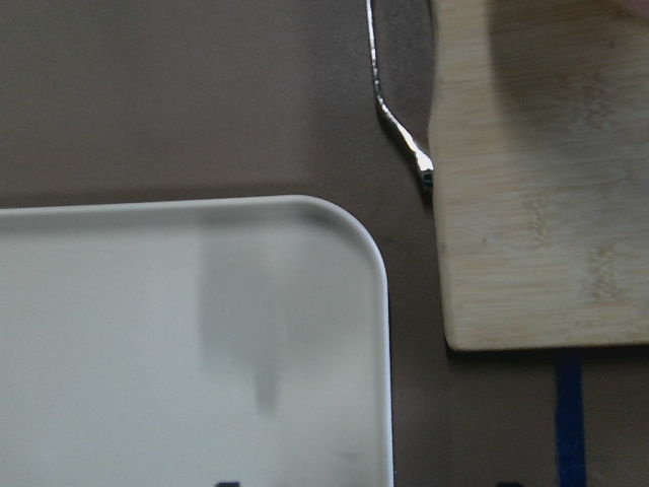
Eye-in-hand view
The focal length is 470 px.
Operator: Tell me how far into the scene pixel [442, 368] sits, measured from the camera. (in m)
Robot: Relative to the camera, pixel [442, 368] sits at a depth of 0.179 metres.
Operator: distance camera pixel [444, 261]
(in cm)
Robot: Pixel [444, 261] sits 16.7 centimetres from the camera.
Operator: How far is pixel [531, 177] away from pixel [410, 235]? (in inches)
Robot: Pixel [410, 235] lies at a distance from pixel [531, 177] of about 1.9 inches.
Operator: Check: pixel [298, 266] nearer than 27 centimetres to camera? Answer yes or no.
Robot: yes
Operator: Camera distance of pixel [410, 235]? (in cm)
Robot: In camera coordinates, pixel [410, 235] has a depth of 17.9 centimetres.
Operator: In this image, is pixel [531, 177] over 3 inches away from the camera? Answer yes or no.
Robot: yes
